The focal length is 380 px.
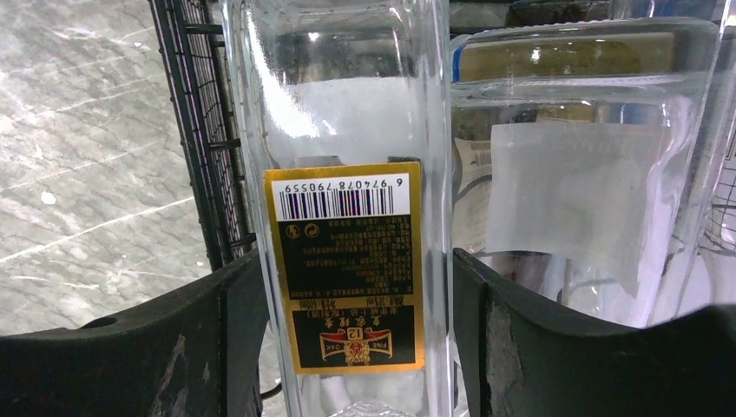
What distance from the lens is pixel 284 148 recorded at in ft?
0.349

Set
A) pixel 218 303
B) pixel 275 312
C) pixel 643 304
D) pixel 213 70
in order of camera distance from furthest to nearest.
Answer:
pixel 213 70 > pixel 643 304 > pixel 275 312 > pixel 218 303

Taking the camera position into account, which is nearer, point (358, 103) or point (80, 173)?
point (358, 103)

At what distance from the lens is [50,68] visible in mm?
210

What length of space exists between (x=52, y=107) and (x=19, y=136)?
2.5 cm

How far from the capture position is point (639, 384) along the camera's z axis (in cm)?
4.5

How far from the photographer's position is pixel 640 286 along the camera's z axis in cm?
16.7

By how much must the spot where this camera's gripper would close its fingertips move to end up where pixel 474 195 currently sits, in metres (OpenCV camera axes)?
(0.060, -0.025, 0.057)

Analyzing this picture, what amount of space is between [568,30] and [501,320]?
3.47 inches

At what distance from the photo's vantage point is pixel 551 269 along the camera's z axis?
211 mm

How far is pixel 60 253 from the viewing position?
9.54 inches

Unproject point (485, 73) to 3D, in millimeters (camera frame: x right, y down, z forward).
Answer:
(37, -44, 124)

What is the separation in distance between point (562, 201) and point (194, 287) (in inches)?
6.26

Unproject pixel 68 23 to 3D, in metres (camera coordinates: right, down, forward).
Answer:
(-0.170, -0.101, 0.206)

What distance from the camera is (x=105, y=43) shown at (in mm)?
214

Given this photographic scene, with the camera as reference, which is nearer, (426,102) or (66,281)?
(426,102)

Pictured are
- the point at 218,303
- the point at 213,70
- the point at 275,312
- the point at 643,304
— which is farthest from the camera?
the point at 213,70

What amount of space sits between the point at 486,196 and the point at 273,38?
0.460ft

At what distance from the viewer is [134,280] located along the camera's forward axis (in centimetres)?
26.4

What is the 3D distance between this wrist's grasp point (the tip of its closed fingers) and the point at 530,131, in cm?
9.1

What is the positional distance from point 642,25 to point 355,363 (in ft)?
0.446

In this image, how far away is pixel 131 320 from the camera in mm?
74

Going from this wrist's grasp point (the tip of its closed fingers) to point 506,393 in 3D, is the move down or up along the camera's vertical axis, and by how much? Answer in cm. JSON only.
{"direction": "down", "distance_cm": 2.1}

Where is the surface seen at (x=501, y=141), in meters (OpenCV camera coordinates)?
(0.059, -0.031, 0.176)

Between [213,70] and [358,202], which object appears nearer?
[358,202]

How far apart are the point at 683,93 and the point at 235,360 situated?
161 mm

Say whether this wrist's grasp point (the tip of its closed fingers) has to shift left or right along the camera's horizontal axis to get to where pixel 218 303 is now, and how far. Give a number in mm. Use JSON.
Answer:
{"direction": "left", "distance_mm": 34}
